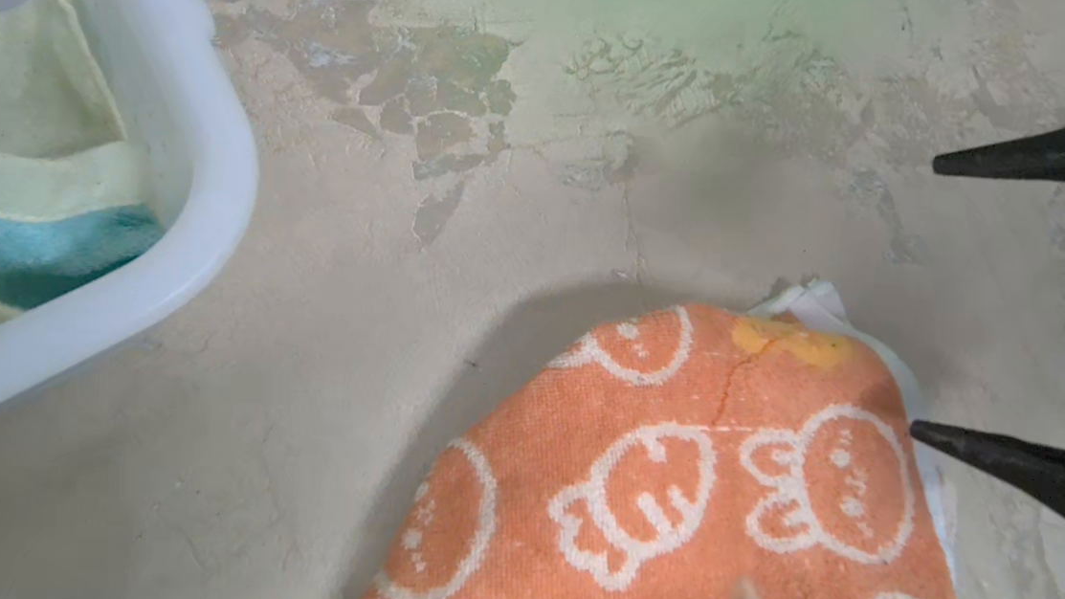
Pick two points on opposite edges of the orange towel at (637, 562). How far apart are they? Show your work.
Actual span ~ 19.1 cm
Edge pixels: (386, 562), (945, 562)
Apparent span = 945 - 386 = 559 px
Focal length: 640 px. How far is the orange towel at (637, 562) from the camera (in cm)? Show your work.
Distance = focal length * actual span / apparent span = 640 * 19.1 / 559 = 21.9 cm
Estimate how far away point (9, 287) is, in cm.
16.9
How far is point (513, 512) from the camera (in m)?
0.20
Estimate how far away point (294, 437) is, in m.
0.23
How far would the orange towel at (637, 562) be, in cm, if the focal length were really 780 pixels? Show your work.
Distance = focal length * actual span / apparent span = 780 * 19.1 / 559 = 26.7 cm
